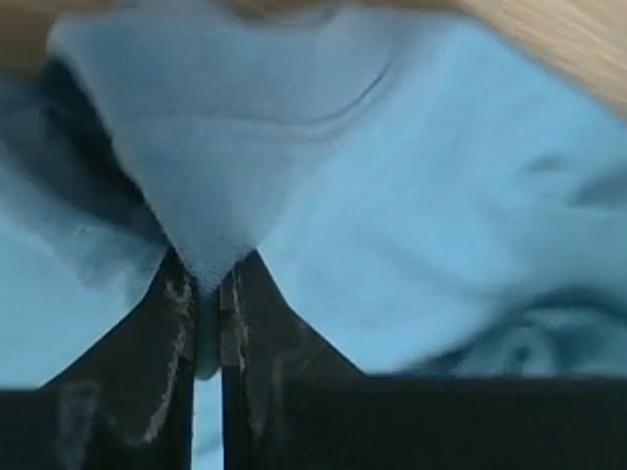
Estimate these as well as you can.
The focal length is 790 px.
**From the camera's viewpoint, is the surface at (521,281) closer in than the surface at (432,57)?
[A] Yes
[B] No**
B

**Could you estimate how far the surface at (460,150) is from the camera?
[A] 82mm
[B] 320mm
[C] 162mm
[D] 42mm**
B

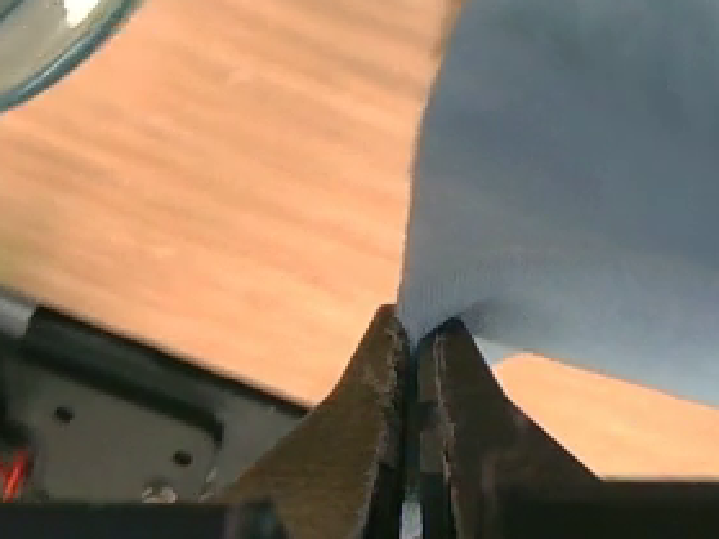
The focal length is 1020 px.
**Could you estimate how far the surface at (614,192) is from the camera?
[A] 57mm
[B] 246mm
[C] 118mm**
B

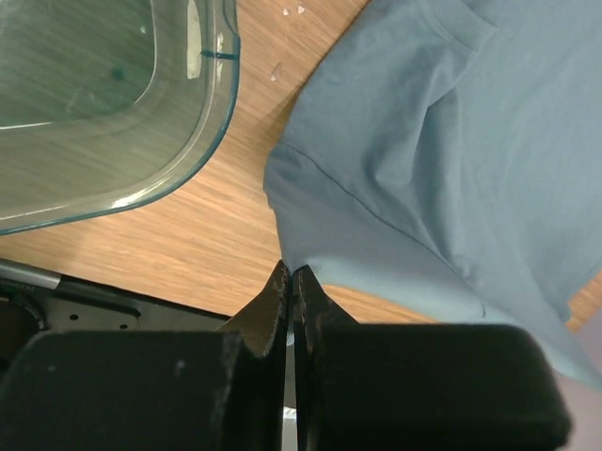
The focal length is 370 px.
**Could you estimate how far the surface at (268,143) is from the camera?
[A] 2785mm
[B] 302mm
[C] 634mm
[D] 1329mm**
B

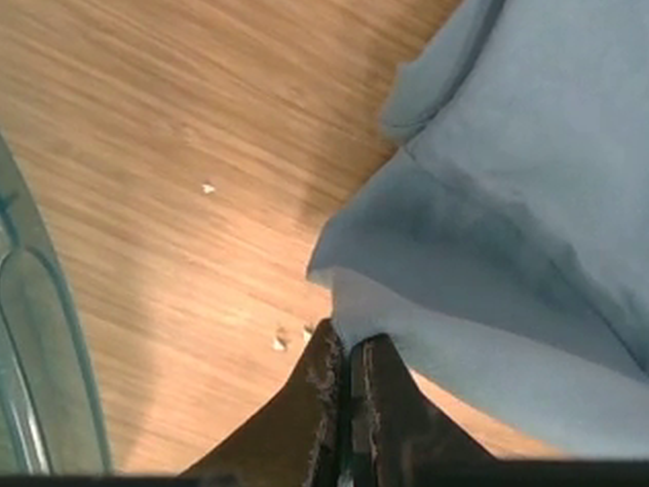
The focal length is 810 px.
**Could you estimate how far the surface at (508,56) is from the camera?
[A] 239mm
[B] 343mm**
A

